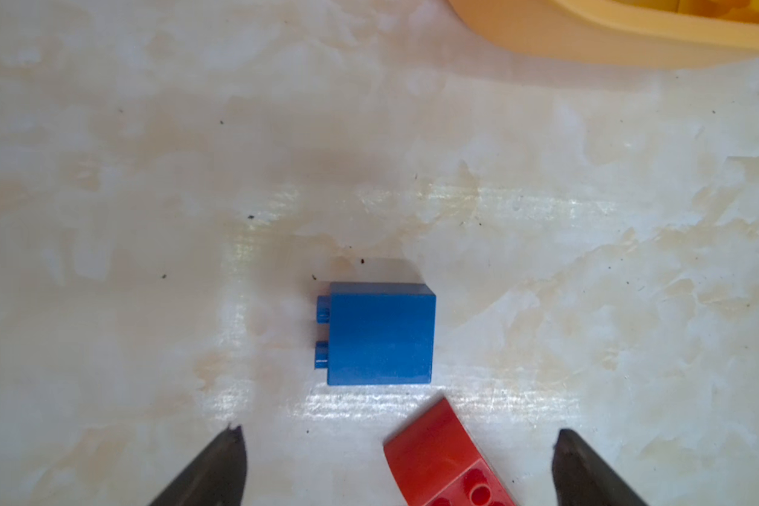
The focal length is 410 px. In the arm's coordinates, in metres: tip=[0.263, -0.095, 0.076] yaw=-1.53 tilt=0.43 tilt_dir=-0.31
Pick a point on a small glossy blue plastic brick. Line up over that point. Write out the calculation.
Small glossy blue plastic brick: pixel (379, 333)
Where the gripper would land: (372, 357)
Offset right in the picture ≈ 0.002 m
Offset up in the picture ≈ 0.008 m
Picture right, in the arm's axes = (cos(yaw), sin(yaw)) = (cos(-1.53), sin(-1.53)) = (0.041, -0.999)
Picture up, in the arm's axes = (-sin(yaw), cos(yaw)) = (0.999, 0.041)
Move = offset right × picture right + offset up × picture up = 0.002 × (0.041, -0.999) + 0.008 × (0.999, 0.041) = (0.008, -0.002) m
Target = tip + move = (0.263, -0.095) + (0.008, -0.002) = (0.271, -0.097) m
Length of the move = √(0.008² + (-0.002)²) = 0.008 m
Lined up to begin with (within 0.02 m)? 0.008 < 0.02, so yes
